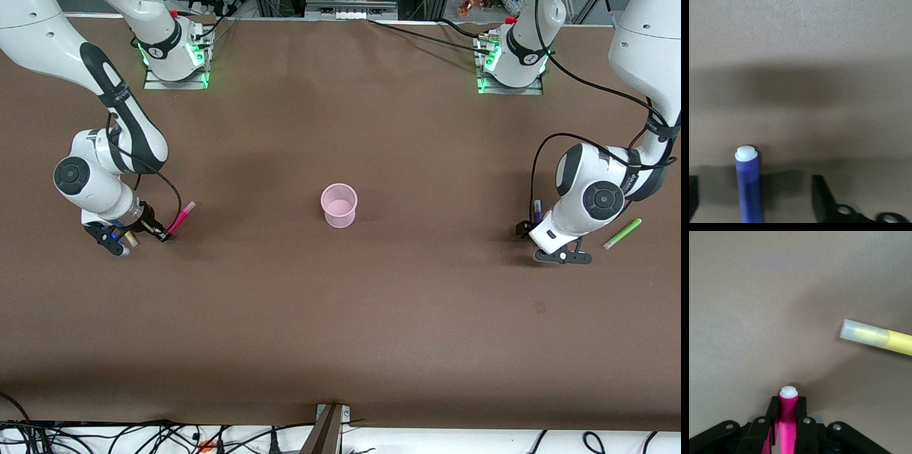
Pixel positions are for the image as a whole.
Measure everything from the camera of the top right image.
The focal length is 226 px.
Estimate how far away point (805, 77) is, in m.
0.14
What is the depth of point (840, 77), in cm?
13.8
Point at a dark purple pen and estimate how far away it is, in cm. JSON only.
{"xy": [749, 188], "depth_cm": 15.0}
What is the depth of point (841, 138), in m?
0.15
